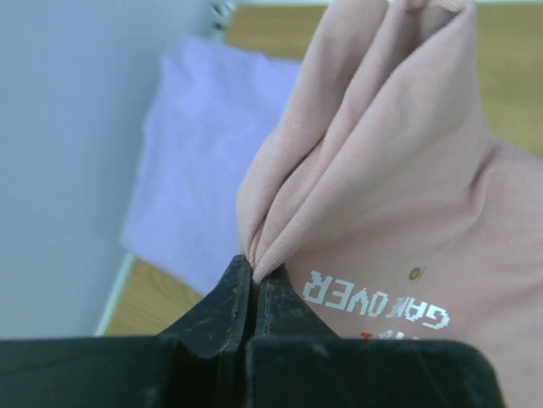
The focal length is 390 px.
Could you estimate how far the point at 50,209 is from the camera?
1.304 ft

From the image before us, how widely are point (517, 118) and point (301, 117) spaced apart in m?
0.240

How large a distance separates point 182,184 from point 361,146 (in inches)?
11.59

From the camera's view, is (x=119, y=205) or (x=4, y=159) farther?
(x=119, y=205)

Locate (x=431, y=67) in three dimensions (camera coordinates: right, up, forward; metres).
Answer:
(0.057, 0.048, 0.140)

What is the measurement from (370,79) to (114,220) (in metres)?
0.397

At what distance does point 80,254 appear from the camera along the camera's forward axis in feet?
1.429

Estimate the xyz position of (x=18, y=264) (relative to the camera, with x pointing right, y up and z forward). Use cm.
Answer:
(-25.0, -6.0, 38.5)

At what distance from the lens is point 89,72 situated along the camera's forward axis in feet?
1.302

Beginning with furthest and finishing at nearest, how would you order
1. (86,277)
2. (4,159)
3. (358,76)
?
1. (86,277)
2. (4,159)
3. (358,76)

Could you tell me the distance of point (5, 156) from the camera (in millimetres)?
355

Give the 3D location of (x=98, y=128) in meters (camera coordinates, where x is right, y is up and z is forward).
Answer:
(-0.183, 0.079, 0.418)

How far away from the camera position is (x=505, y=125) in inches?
11.48

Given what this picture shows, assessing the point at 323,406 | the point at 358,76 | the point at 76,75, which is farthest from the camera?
the point at 76,75

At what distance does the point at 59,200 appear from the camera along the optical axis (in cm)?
40.3

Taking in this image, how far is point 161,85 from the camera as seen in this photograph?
0.403 meters

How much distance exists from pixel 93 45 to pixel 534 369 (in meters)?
0.453

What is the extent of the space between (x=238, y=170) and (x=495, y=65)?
22.8 centimetres

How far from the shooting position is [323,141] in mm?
131

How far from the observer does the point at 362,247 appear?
159 millimetres

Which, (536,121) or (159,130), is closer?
(536,121)

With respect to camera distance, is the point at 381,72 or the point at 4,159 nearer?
the point at 381,72

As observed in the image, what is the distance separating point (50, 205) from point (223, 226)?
0.185 metres
